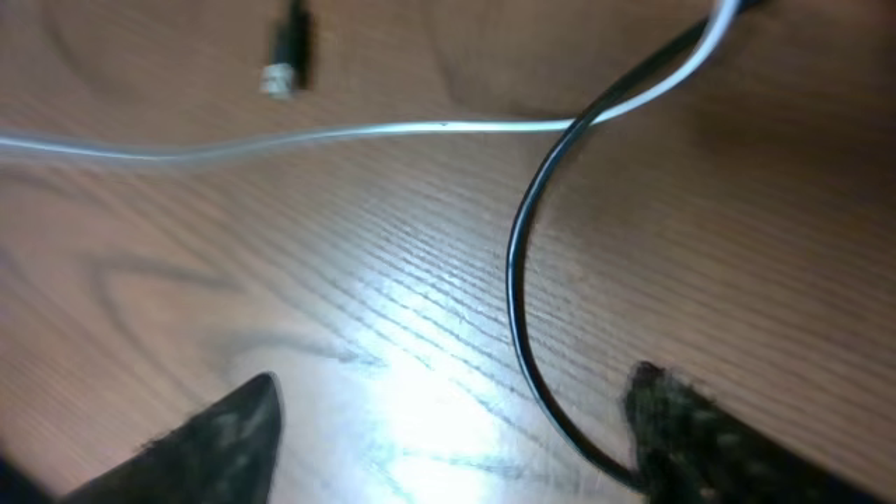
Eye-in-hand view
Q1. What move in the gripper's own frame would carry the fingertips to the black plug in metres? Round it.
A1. 0.07 metres left, 0.06 metres up, 0.15 metres forward

